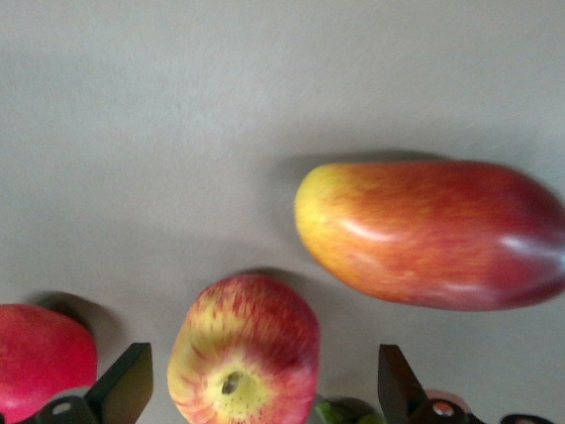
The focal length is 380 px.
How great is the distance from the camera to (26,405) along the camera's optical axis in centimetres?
17.5

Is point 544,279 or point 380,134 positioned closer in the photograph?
point 544,279

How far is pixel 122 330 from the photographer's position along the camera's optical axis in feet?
0.754

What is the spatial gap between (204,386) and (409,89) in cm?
16.4

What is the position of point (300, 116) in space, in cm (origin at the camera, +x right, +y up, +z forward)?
(0.9, 4.8, 19.3)

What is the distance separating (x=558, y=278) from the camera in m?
0.148

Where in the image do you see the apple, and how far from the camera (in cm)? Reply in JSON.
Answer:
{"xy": [244, 373], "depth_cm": 15.7}

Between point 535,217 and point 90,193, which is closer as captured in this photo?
point 535,217

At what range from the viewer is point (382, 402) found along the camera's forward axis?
142 millimetres

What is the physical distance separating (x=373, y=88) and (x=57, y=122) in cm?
16.6

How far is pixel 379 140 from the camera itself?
191 mm

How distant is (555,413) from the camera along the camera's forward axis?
0.211 meters

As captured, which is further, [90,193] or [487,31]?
[90,193]

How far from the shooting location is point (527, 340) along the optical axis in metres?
0.204

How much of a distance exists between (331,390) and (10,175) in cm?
22.1

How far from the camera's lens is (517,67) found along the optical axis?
0.178 meters

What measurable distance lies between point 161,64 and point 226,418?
0.169 meters

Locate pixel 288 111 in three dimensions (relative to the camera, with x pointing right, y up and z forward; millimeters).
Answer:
(3, 50, 193)
